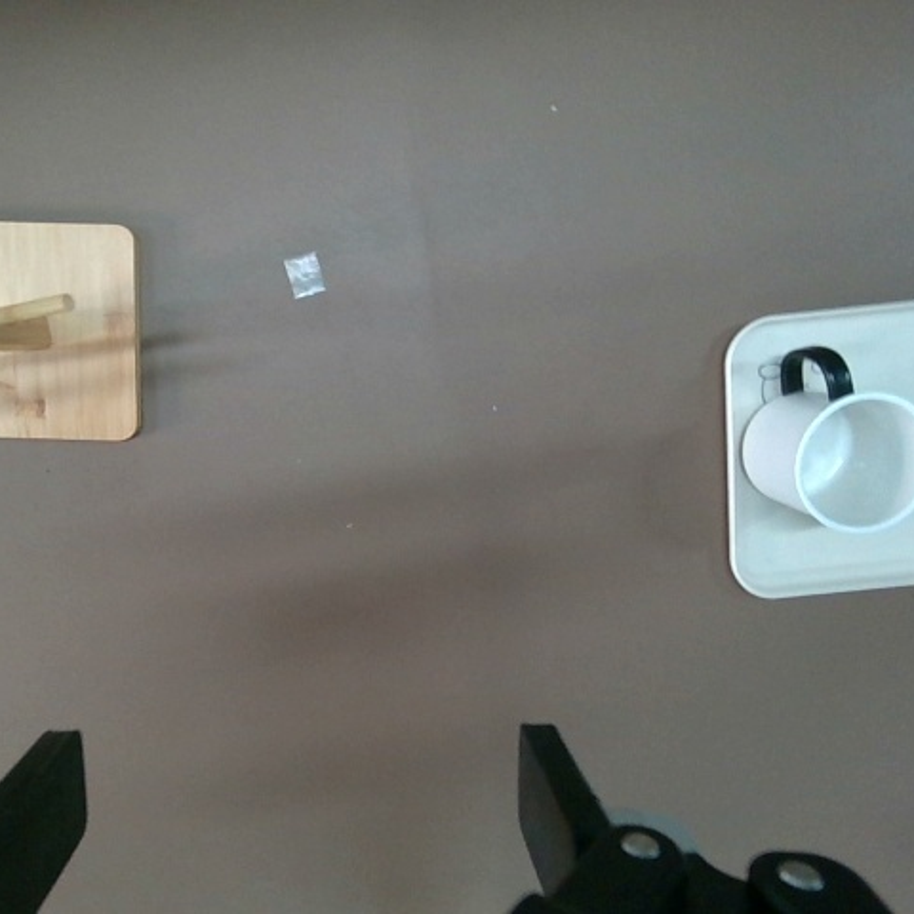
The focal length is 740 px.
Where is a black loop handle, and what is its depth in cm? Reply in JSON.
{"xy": [838, 385], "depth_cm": 48.8}
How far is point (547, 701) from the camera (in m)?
0.600
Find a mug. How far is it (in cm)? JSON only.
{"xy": [848, 457], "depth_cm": 56.7}
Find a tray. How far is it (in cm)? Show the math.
Location: (894, 347)
Opposite edges: (840, 309), (840, 591)
Size in the image = 591 − 309 = 282 px
Actual size ≈ 22.0 cm
Depth = focal length × actual size ÷ size in the image = 740 × 22.0 ÷ 282 = 57.7 cm
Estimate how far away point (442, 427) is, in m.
0.567
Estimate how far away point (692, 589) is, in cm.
58.5
